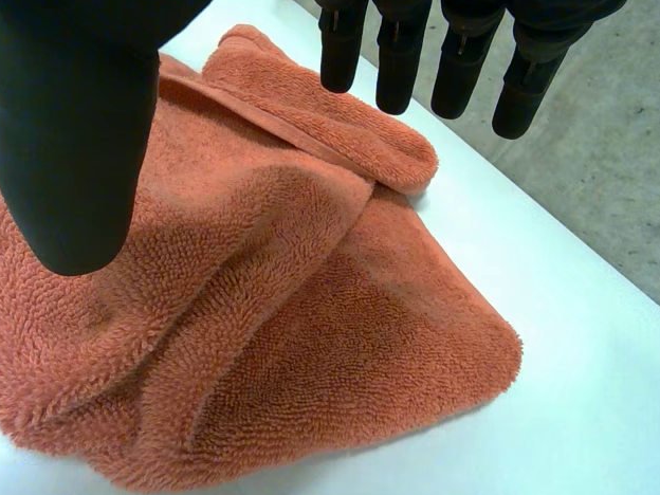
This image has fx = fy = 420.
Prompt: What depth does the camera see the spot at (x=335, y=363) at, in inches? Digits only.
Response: 6.6

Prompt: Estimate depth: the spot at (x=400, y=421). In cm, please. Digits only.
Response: 16.9

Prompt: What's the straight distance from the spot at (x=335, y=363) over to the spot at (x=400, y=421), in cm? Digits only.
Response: 3.5

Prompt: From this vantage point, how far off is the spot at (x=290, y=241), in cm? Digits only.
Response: 17.6

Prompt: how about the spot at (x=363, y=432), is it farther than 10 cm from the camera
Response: yes

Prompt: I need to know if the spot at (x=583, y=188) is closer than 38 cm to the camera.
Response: no

